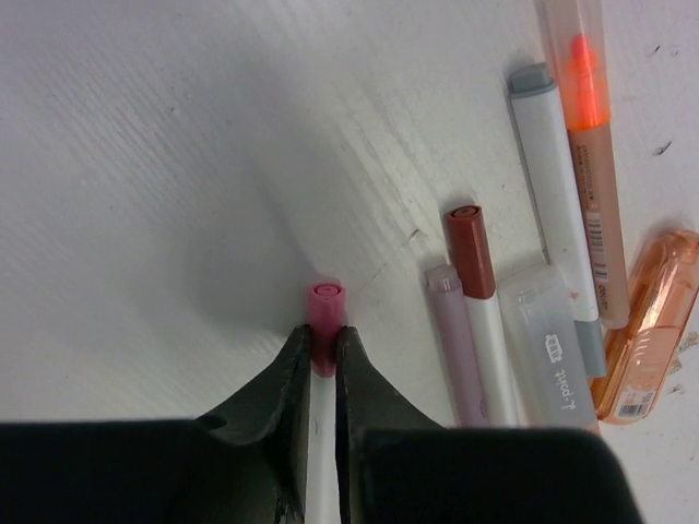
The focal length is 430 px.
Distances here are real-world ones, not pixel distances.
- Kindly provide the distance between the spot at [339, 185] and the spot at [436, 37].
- 5 cm
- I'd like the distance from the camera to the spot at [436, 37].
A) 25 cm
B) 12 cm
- B)
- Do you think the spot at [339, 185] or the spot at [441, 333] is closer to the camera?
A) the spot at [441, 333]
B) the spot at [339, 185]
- B)
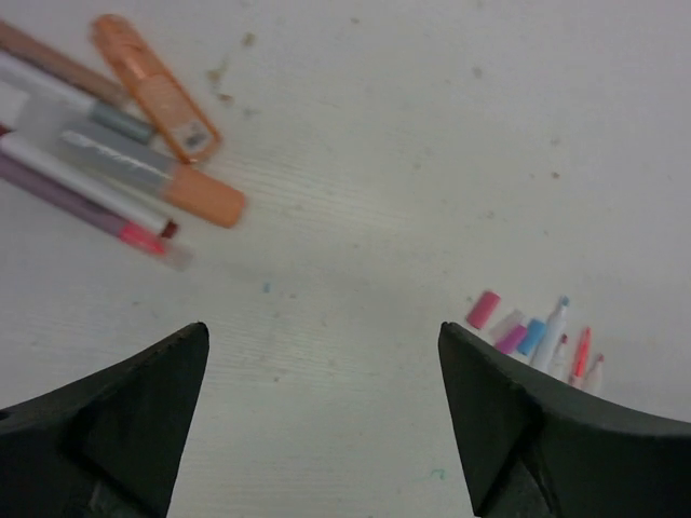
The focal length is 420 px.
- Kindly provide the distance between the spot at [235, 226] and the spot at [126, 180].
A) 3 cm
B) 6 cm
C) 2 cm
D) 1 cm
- B)
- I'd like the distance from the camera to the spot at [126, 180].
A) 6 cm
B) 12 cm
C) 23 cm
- C)
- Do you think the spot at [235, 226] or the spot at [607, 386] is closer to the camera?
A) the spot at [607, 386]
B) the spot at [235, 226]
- B)
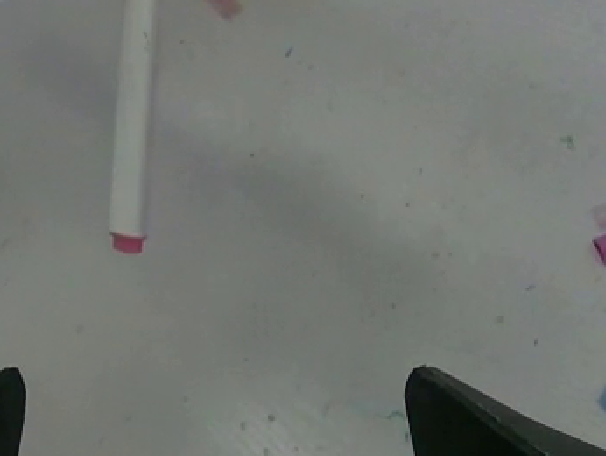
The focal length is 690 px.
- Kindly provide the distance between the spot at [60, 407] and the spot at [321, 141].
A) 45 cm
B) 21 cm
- B)
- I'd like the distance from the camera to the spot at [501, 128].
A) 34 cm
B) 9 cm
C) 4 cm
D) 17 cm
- A)
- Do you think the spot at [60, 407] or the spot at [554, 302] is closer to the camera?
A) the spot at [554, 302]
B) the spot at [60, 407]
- A)
